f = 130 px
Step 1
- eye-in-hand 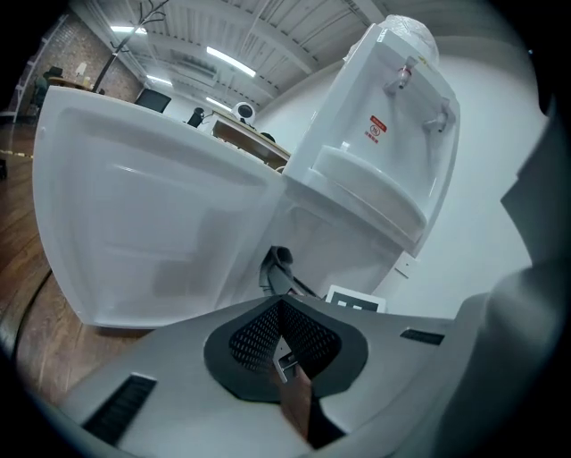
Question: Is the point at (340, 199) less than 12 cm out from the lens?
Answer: Nope

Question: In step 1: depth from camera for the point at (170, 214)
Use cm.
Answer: 14.5

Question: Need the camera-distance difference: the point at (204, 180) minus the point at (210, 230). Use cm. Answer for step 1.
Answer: -3.3

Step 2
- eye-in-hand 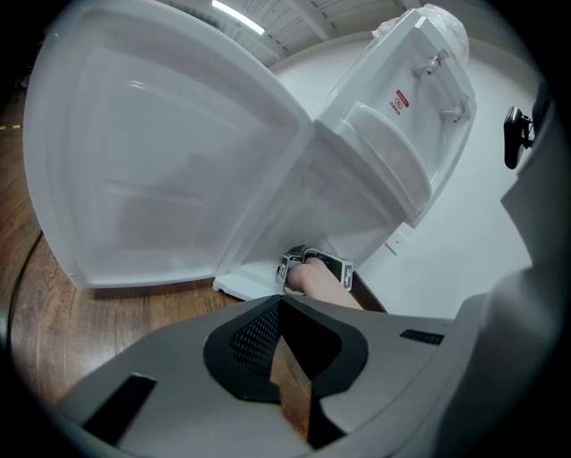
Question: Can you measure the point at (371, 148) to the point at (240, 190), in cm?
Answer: 20.0

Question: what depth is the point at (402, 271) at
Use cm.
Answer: 55.1

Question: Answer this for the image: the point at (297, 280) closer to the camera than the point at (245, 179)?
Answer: Nope

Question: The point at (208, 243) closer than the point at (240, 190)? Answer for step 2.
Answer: Nope

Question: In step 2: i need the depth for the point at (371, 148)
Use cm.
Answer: 15.3

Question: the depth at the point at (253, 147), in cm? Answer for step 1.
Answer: 127.5

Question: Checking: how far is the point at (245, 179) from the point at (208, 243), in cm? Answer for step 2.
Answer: 13.7

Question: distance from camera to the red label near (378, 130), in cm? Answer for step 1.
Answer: 16.5

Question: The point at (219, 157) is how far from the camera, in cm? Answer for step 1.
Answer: 12.0

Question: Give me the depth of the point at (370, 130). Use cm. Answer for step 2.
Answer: 13.6

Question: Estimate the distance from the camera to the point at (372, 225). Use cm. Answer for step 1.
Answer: 17.6

